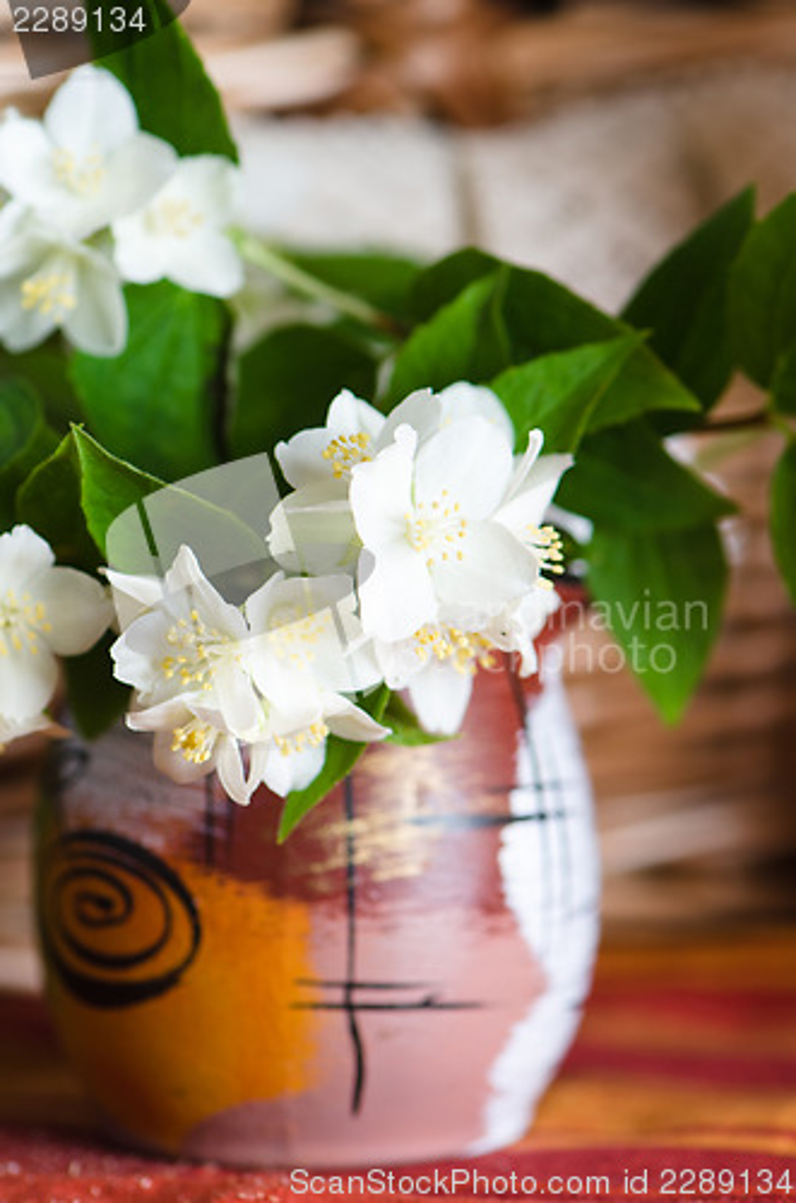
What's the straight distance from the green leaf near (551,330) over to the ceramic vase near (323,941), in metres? I'd say 0.130 m.
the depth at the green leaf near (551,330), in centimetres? It's 42.9 cm away.
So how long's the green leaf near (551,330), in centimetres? I make the green leaf near (551,330) about 6.1 cm.
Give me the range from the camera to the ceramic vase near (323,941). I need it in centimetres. I'd estimate 42.4 cm.
